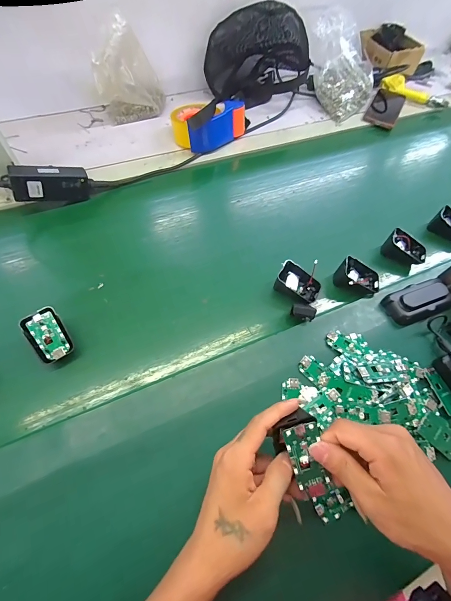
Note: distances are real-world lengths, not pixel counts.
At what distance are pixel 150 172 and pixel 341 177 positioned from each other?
0.401 metres

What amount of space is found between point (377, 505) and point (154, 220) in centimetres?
64.9

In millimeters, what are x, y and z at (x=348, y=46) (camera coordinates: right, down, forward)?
(299, -617, 705)

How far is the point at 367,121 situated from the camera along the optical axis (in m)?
0.736

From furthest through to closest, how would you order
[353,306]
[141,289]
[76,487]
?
[141,289] > [353,306] > [76,487]

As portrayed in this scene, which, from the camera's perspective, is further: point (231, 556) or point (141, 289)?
point (141, 289)

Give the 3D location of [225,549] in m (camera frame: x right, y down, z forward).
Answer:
(0.000, 0.189, 0.227)

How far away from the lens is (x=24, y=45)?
1.938 ft

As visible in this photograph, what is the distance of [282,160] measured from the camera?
2.388 ft

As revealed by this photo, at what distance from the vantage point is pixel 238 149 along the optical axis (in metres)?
0.683

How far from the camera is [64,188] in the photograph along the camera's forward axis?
1.692 ft

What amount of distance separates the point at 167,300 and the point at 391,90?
2.748 feet

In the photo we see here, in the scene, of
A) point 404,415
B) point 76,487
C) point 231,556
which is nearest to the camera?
point 231,556

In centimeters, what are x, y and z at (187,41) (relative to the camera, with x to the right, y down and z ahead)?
(-9.3, -63.8, 71.8)

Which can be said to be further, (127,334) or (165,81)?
(165,81)

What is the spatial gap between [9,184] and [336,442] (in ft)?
1.911

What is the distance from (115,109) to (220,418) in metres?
0.713

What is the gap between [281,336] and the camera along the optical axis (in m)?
0.431

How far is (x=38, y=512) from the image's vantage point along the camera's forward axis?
12.42 inches

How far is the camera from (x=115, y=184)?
0.567 m

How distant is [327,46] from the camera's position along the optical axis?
0.672 metres

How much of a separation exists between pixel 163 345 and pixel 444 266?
0.585m

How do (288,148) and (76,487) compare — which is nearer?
(76,487)
